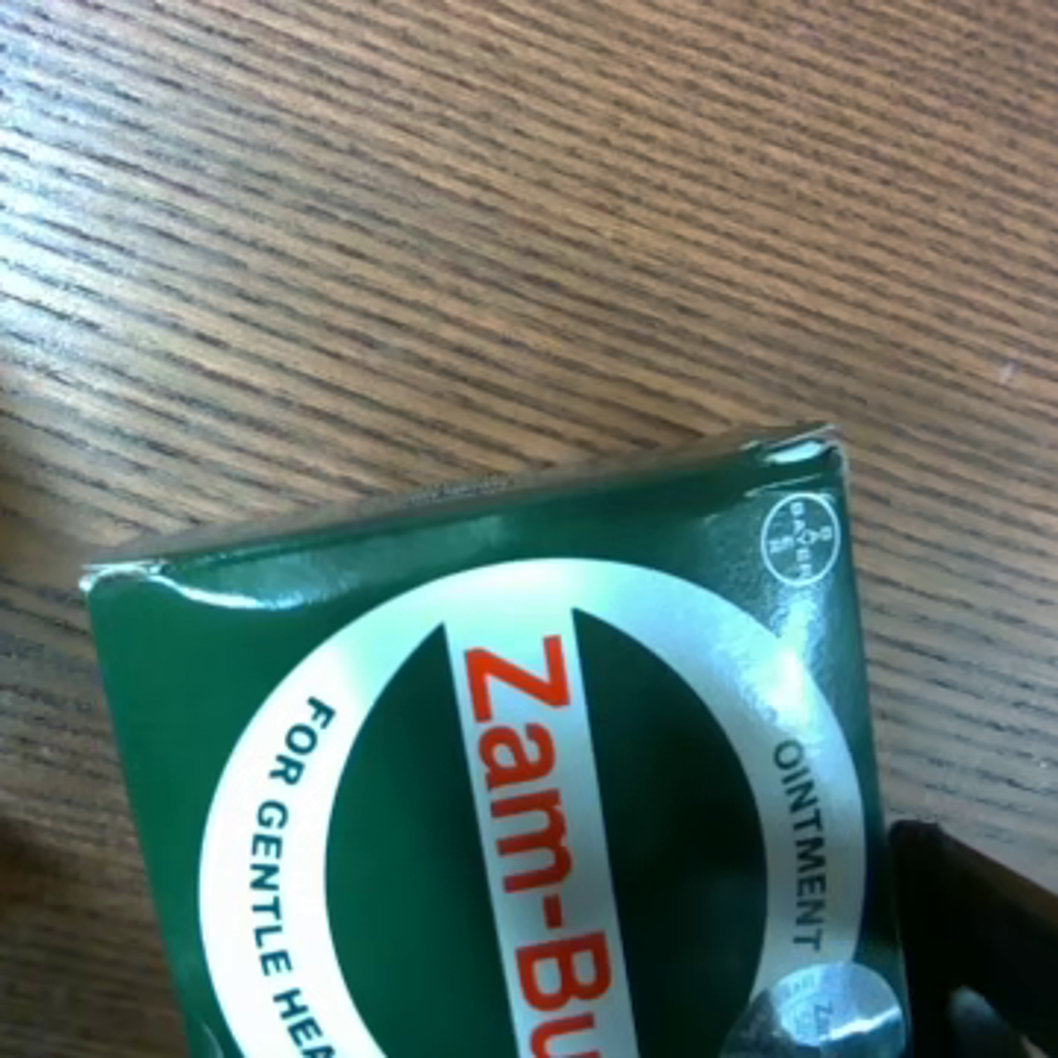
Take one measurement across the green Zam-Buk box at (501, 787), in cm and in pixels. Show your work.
Actual size ≈ 5.9 cm
Edges: (144, 853), (867, 721)
Size in the image = √((867 - 144)² + (853 - 721)²) = 735 px
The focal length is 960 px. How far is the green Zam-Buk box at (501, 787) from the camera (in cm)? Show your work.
Depth = focal length · actual size / size in the image = 960 · 5.9 / 735 = 7.7 cm
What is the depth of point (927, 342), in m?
0.105
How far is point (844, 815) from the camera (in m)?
0.078
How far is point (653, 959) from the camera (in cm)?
7.8
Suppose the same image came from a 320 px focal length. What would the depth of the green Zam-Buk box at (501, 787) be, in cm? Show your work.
Depth = focal length · actual size / size in the image = 320 · 5.9 / 735 = 2.6 cm
